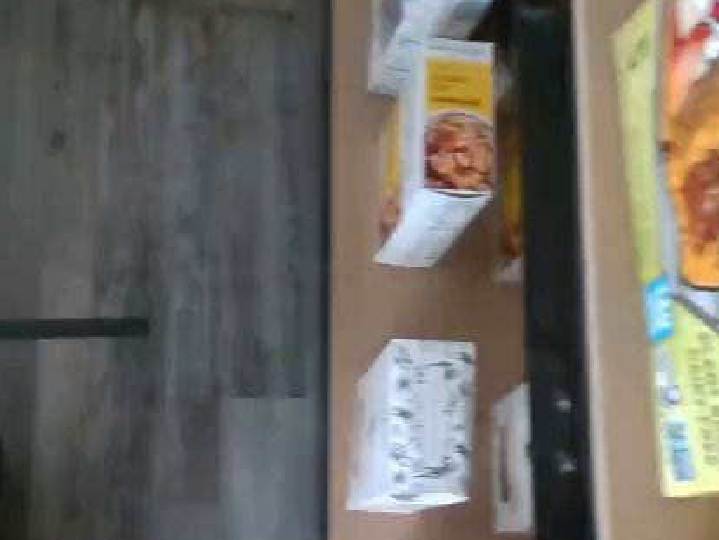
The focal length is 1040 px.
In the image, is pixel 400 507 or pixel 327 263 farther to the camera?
pixel 327 263

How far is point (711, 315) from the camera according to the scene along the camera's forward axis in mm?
284

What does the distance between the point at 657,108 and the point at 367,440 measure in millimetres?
592

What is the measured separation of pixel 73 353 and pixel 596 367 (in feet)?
2.569

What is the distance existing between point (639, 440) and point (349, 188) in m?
0.737

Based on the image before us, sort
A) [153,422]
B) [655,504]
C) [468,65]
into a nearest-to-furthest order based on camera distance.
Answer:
1. [655,504]
2. [468,65]
3. [153,422]

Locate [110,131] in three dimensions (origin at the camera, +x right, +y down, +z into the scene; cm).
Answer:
(-25.7, -14.2, 109.6)

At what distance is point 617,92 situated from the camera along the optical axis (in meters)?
0.349

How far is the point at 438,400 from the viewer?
793 millimetres

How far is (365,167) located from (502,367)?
0.238 meters

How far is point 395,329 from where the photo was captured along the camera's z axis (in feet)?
3.280

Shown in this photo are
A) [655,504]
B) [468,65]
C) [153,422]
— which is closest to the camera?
[655,504]

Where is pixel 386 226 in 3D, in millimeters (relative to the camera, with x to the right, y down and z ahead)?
(25, -40, 969)

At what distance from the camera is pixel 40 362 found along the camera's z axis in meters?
1.012

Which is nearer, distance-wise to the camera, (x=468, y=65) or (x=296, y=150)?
(x=468, y=65)

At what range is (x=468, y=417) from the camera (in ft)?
2.608

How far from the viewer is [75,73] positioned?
1110mm

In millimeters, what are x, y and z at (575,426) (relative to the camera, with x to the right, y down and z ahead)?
(70, 50, 335)

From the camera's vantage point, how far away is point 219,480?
1005 millimetres

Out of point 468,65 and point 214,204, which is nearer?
point 468,65

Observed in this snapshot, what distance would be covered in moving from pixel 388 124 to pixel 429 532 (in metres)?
0.385

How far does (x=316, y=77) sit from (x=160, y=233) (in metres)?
0.245

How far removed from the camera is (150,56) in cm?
112.7
